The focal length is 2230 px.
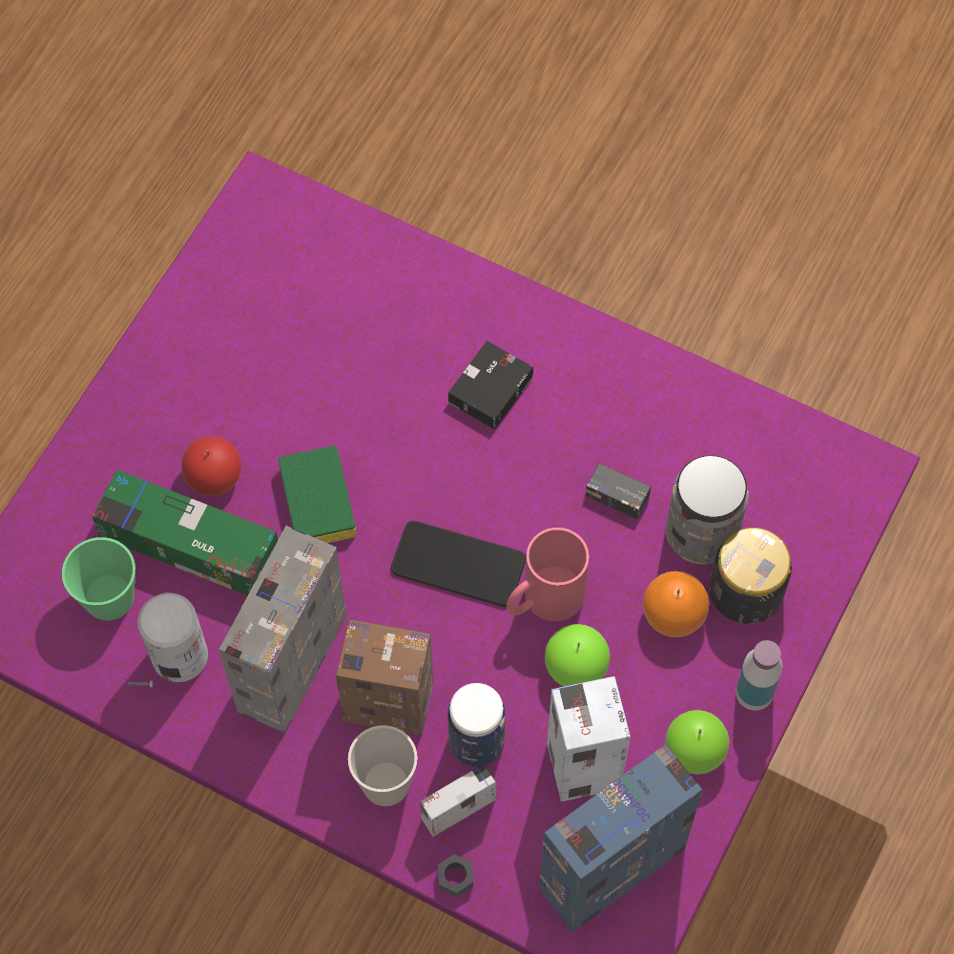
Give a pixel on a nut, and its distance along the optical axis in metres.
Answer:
[458,863], 2.492 metres

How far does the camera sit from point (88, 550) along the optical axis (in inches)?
102.45

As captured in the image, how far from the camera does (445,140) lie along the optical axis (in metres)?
3.664

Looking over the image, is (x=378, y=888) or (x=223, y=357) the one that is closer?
(x=223, y=357)

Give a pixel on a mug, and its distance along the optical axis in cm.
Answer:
[553, 575], 265.2 cm

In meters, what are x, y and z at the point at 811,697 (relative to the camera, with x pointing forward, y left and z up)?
(3.253, -0.488, -0.322)

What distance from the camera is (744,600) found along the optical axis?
2561 mm

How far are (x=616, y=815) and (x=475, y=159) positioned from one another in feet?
5.294

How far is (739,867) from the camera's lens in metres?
3.146

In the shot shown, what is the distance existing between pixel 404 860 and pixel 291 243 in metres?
0.821

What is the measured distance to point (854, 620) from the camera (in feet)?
10.839

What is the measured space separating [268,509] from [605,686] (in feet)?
1.719

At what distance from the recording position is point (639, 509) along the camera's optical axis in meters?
2.668

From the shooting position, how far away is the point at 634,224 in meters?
3.595

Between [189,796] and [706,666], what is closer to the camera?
[706,666]

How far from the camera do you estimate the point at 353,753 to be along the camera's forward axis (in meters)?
2.475

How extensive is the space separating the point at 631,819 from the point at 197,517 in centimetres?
66.2

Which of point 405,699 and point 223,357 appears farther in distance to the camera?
point 223,357

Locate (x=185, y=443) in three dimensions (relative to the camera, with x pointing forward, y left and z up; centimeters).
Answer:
(273.3, 35.7, 4.2)
